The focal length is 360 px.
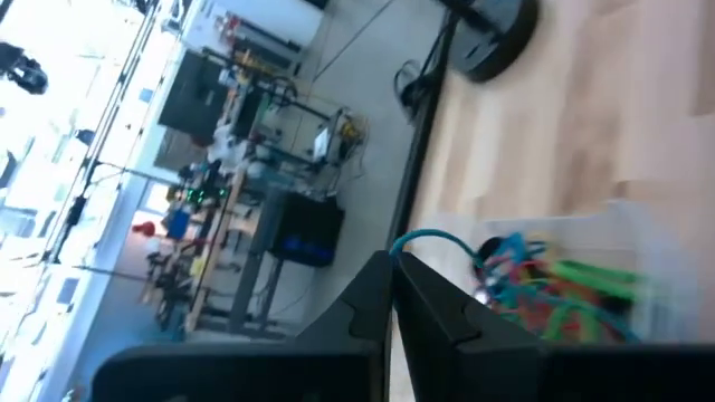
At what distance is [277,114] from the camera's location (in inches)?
159.34

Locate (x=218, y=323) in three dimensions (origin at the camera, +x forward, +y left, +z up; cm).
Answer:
(292.6, 115.6, -96.7)

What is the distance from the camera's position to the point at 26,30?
3387 millimetres

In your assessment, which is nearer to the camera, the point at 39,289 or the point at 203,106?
the point at 203,106

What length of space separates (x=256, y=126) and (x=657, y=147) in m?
3.286

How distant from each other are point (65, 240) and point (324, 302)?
105.47 inches

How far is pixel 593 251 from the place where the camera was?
11.08 inches

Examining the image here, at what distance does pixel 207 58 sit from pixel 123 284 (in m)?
2.366

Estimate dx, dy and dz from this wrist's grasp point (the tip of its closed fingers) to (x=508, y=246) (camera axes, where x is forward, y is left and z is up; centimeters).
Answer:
(20.4, -11.8, -1.7)

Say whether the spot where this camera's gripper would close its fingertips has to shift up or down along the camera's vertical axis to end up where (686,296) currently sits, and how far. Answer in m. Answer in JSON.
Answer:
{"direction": "down", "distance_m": 0.038}

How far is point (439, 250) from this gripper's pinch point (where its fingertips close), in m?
0.349

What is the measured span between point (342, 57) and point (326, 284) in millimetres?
2918

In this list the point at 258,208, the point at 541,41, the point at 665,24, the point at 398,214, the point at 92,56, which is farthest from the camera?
the point at 92,56

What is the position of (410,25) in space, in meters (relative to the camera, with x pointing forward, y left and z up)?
(2.985, -0.413, 1.487)

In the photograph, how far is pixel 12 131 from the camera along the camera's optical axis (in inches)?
130.34

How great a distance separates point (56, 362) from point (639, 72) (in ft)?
15.191

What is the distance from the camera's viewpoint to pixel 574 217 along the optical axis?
0.304 metres

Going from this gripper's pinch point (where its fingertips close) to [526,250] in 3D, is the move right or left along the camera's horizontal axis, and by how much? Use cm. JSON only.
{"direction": "right", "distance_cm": 12.3}

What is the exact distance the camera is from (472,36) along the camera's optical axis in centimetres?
47.7

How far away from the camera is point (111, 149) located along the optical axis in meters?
3.705

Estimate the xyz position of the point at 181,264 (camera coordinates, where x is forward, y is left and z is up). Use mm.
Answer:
(3235, 1610, -537)

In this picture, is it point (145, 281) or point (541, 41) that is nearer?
point (541, 41)

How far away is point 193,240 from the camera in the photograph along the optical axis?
3176mm

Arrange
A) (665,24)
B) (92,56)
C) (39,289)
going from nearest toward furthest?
(665,24)
(39,289)
(92,56)

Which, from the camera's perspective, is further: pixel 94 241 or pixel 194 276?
pixel 94 241

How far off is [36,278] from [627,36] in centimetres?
450.7

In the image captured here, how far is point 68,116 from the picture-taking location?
11.680 ft
